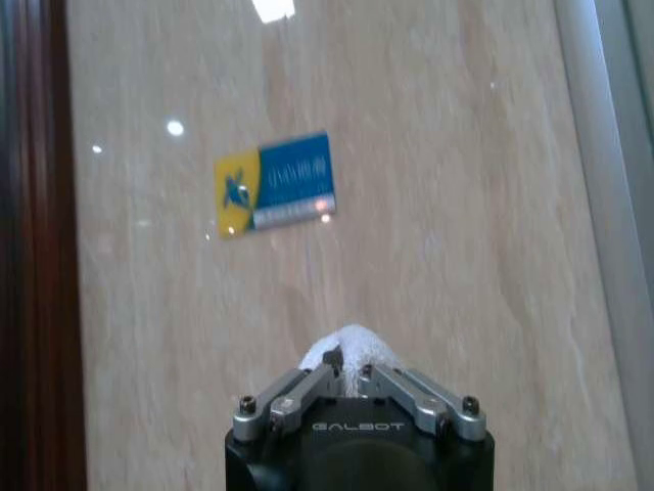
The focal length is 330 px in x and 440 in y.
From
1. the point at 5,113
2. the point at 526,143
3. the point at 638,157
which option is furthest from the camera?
the point at 5,113

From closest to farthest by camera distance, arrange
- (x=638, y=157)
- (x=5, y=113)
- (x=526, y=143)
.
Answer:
(x=638, y=157)
(x=526, y=143)
(x=5, y=113)

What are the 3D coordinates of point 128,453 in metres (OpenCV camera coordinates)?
(-0.196, 0.146, 0.320)

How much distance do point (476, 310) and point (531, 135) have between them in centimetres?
13.0

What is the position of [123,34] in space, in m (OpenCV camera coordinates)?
(-0.224, -0.177, 0.355)

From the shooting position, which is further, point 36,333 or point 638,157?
point 36,333

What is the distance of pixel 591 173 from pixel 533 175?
44 mm

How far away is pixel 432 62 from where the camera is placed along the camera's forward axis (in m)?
0.316

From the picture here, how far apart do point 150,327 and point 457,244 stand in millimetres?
300

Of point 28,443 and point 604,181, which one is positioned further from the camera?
point 28,443

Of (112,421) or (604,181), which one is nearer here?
(604,181)

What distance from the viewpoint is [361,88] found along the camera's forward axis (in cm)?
32.1

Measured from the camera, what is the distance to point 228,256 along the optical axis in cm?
32.4

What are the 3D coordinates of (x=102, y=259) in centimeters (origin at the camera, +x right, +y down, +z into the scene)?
(-23.4, 0.5, 33.9)

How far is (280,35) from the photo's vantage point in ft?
1.098

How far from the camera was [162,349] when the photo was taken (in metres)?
0.324

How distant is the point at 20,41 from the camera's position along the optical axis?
0.355 metres

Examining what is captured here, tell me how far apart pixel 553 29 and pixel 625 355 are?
0.224 metres

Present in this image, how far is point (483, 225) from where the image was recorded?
0.981 feet

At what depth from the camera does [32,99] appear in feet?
1.135

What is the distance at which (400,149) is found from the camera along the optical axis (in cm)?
31.3

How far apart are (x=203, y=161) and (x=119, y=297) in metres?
0.134

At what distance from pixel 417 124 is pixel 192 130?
8.83 inches
